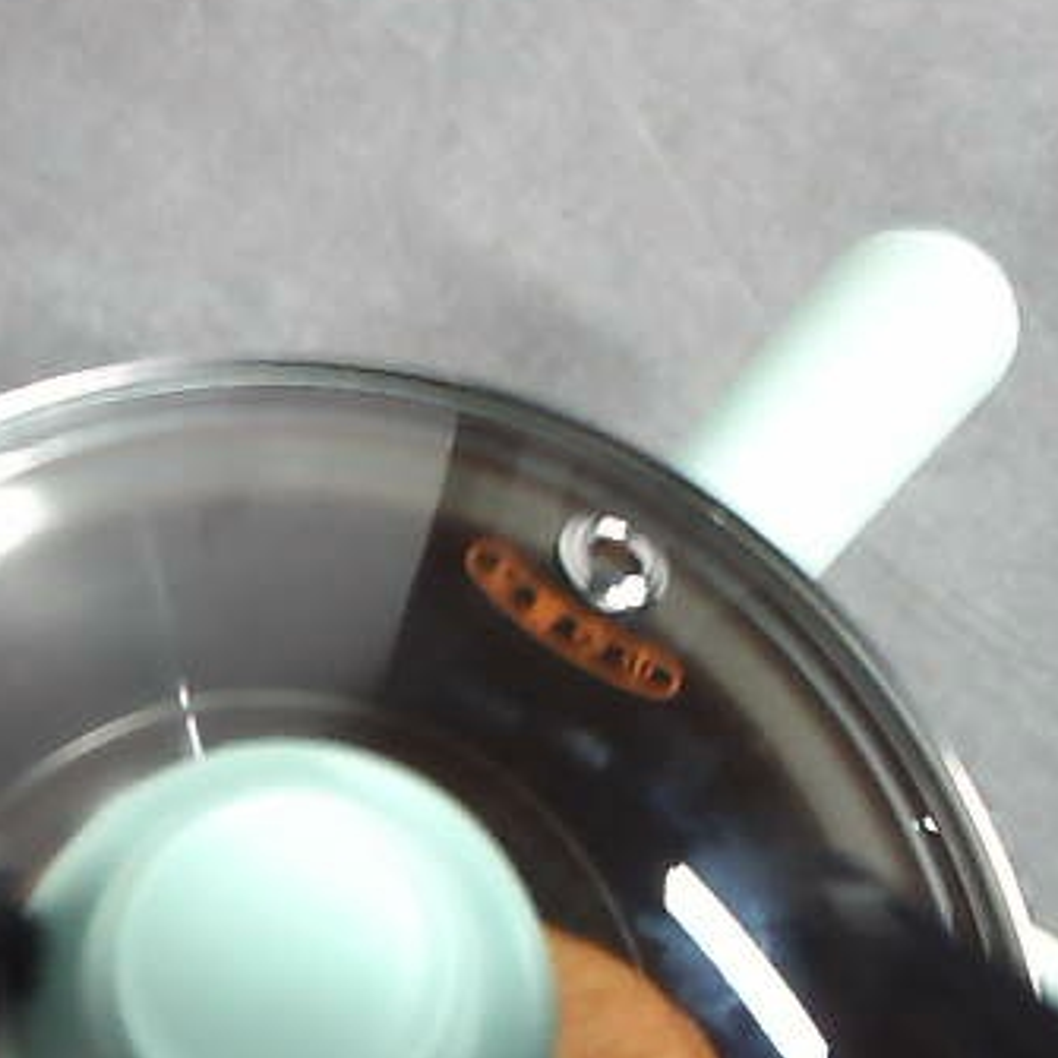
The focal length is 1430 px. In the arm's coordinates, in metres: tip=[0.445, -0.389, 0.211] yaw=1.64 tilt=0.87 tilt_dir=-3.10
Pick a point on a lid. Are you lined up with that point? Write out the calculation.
Lid: pixel (108, 576)
Going straight down, the gripper lands at: (420, 905)
Offset right in the picture ≈ -0.038 m
Offset up in the picture ≈ 0.054 m
Picture right, in the arm's axes = (cos(yaw), sin(yaw)) = (cos(1.64), sin(1.64)) = (-0.069, 0.998)
Picture up, in the arm's axes = (-sin(yaw), cos(yaw)) = (-0.998, -0.069)
Move = offset right × picture right + offset up × picture up = -0.038 × (-0.069, 0.998) + 0.054 × (-0.998, -0.069) = (-0.051, -0.042) m
Target = tip + move = (0.445, -0.389) + (-0.051, -0.042) = (0.394, -0.431) m
Length of the move = √((-0.051)² + (-0.042)²) = 0.066 m
Lined up (within 0.02 m)? 0.066 ≥ 0.02, so no
